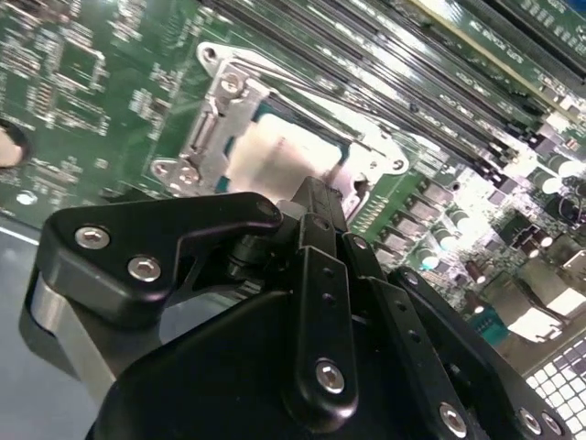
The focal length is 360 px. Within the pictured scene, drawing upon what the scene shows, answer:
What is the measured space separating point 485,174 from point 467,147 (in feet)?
0.05

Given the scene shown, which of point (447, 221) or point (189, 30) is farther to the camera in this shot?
point (447, 221)

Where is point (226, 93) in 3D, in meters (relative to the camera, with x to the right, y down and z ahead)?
(-0.027, -0.050, 0.148)

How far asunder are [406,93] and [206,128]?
0.09m

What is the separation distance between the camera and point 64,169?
16.9 cm

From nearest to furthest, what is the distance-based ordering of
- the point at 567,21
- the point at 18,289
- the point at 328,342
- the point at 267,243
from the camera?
the point at 328,342 < the point at 267,243 < the point at 567,21 < the point at 18,289

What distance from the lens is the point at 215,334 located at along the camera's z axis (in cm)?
7.0

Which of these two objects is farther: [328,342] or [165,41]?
[165,41]

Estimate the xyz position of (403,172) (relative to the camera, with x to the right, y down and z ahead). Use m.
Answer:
(0.053, -0.021, 0.171)

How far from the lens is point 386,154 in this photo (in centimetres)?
16.5

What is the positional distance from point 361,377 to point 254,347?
0.02m

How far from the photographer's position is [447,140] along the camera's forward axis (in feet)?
0.53

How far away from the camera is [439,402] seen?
0.228ft

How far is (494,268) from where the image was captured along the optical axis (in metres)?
0.20

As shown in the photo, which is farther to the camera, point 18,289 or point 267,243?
point 18,289

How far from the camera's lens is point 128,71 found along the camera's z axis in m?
0.15

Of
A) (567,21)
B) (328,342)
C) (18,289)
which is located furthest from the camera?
(18,289)

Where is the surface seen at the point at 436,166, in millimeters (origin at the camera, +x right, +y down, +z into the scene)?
(68, -24, 170)

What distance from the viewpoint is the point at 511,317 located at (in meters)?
0.18

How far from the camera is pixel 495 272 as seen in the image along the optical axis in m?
0.20

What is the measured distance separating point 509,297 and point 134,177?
0.20 m

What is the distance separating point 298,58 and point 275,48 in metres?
0.01

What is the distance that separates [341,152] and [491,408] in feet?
0.35
